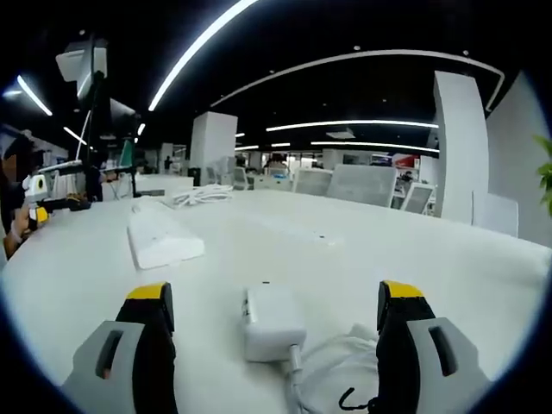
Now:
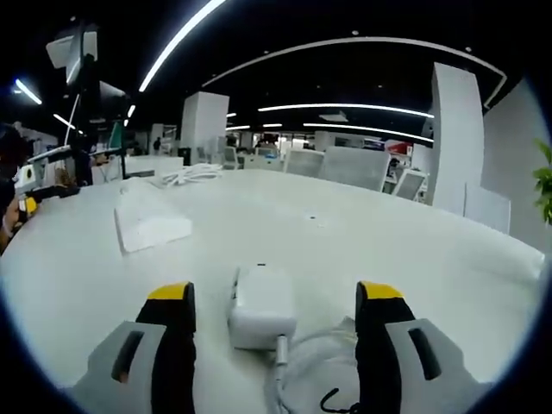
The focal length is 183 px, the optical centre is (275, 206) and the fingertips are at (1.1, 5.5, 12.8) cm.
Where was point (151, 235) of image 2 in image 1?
[165, 253]
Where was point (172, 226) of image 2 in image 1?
[185, 245]
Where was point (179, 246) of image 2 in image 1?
[193, 265]
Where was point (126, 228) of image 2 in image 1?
[140, 247]
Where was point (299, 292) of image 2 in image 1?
[310, 310]
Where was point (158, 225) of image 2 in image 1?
[171, 244]
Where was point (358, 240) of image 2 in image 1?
[366, 256]
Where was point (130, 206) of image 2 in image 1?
[142, 225]
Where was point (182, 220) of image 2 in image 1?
[194, 240]
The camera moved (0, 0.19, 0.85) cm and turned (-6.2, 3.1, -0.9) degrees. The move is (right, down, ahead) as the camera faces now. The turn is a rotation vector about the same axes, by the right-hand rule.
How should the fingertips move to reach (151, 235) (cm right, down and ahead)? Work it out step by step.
Same point in image 1: (165, 253)
Lens distortion: too large to triangulate
Depth by eye ~ 17.3 cm
Right of the camera ~ -14.2 cm
Down from the camera ~ 3.3 cm
Offset = (right, down, depth) - fingertips = (-14.2, 3.3, 17.3) - (1.1, 5.5, 12.8) = (-15.3, -2.2, 4.5) cm
Between the fingers? no
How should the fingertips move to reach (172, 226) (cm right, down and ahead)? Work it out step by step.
Same point in image 1: (185, 245)
Lens distortion: too large to triangulate
Depth by eye ~ 19.5 cm
Right of the camera ~ -12.3 cm
Down from the camera ~ 2.4 cm
Offset = (right, down, depth) - fingertips = (-12.3, 2.4, 19.5) - (1.1, 5.5, 12.8) = (-13.4, -3.1, 6.7) cm
Between the fingers? no
